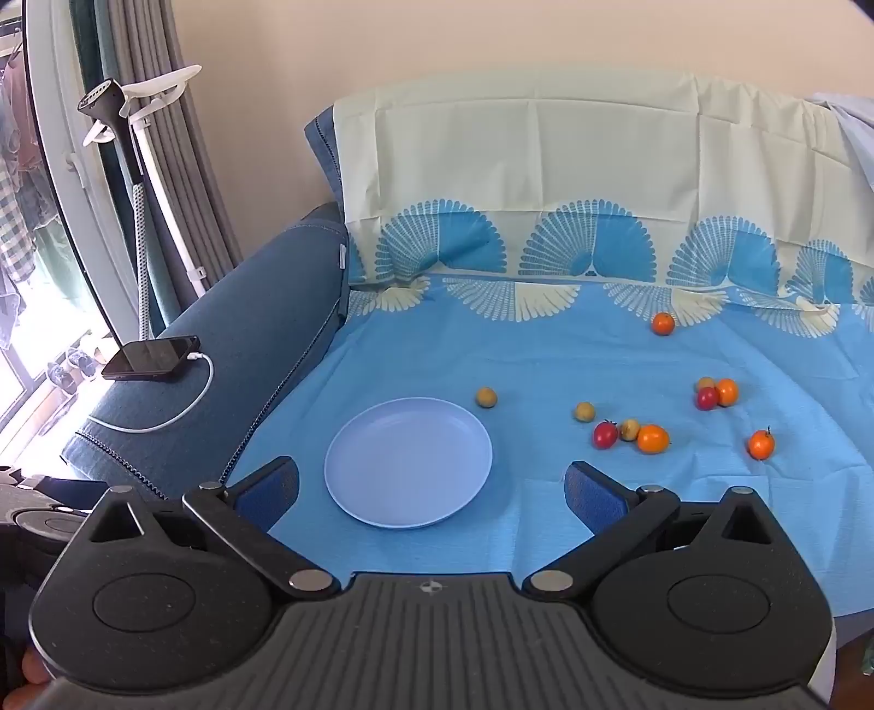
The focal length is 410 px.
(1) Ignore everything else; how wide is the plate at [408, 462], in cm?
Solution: Close to 19.4 centimetres.
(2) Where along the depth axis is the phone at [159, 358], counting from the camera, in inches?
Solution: Approximately 17.0 inches.
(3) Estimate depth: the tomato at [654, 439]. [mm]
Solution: The depth is 421 millimetres.
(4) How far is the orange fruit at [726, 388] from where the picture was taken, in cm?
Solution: The camera is 45.1 centimetres from the orange fruit at [726, 388].
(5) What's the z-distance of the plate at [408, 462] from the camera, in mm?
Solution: Around 477 millimetres.
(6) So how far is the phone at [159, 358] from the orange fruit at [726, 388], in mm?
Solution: I get 742 millimetres.
